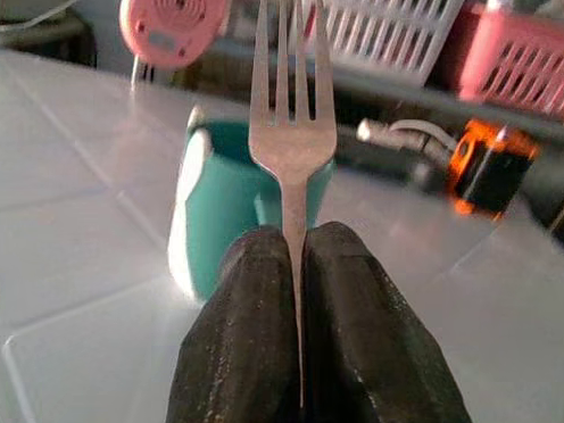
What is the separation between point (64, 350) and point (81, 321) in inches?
0.82

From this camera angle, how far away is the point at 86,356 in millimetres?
209

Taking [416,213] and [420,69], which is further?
[420,69]

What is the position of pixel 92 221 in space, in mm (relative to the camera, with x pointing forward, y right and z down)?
(309, -130, 6)

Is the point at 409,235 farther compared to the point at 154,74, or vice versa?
the point at 154,74

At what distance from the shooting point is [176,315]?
249 mm

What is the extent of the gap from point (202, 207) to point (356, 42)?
509 millimetres

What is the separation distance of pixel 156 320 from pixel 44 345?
0.055m

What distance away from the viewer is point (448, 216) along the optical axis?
49.5 cm

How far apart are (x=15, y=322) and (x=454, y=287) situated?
302 mm

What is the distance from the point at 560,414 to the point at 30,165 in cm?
39.9

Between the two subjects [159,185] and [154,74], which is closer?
[159,185]

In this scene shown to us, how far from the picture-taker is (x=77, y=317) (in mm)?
228

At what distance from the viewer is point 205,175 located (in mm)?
215

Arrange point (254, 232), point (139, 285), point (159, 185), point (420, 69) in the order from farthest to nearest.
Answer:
point (420, 69)
point (159, 185)
point (139, 285)
point (254, 232)

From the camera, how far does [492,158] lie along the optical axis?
493mm

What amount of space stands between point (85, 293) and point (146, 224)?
85 mm

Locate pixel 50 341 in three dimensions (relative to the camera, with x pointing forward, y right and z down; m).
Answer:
(0.210, -0.109, 0.061)

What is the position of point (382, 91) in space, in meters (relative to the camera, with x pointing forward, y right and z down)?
(0.680, 0.147, -0.177)

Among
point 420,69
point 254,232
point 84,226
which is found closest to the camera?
point 254,232

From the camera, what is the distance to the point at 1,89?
50.5 centimetres

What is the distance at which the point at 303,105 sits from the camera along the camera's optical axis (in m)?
0.128

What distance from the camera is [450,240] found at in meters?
0.443
